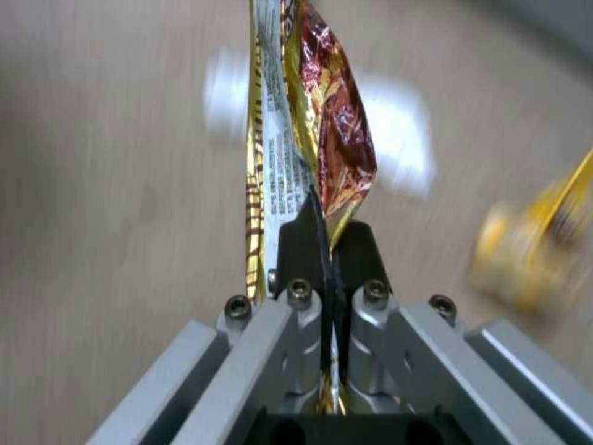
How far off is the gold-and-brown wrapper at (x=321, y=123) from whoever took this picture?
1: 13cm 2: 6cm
1
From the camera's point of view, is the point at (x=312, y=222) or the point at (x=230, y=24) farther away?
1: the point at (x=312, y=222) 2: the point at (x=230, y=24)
2
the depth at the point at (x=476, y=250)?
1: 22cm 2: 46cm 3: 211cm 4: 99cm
1
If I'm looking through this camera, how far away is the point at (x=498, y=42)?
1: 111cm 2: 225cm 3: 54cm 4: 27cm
3
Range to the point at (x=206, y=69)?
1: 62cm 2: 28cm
2
